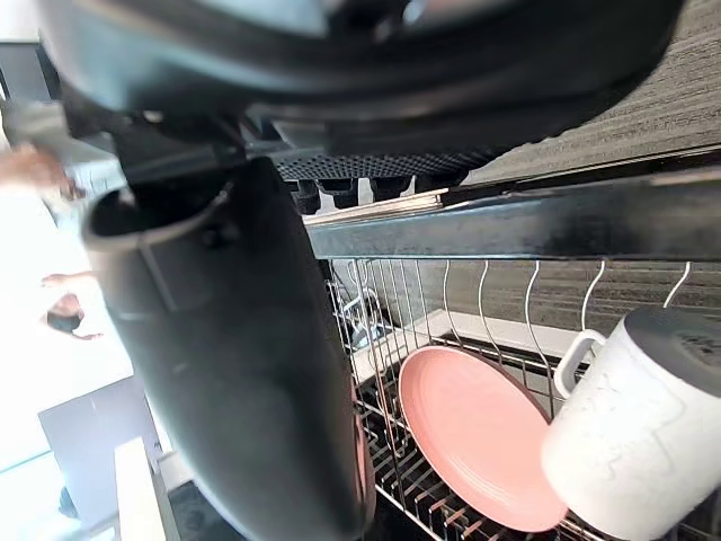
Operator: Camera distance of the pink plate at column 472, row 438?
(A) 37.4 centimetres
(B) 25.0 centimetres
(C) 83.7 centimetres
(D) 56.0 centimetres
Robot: A
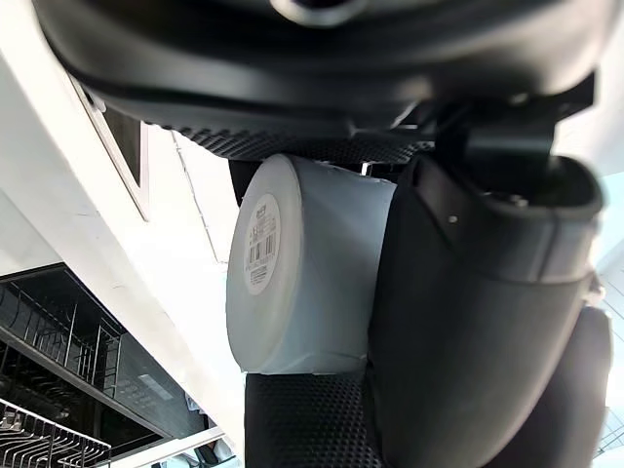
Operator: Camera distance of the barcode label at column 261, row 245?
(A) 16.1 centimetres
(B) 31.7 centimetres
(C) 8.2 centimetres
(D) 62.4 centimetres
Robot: C
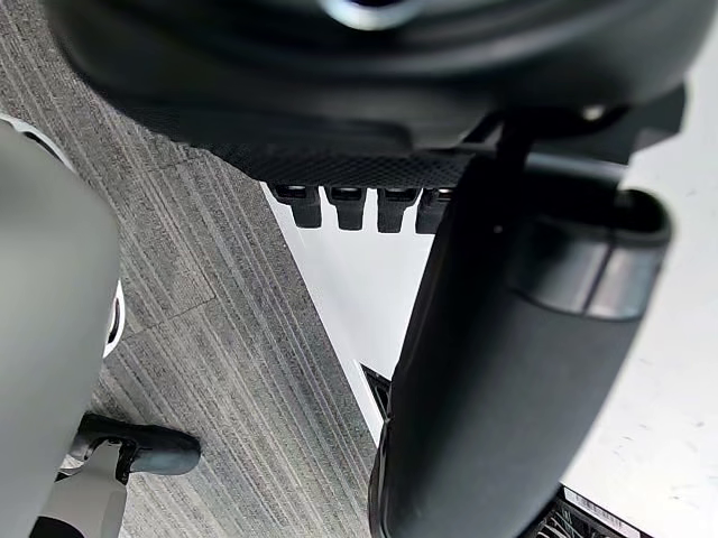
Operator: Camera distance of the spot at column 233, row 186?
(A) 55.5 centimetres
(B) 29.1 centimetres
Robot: A
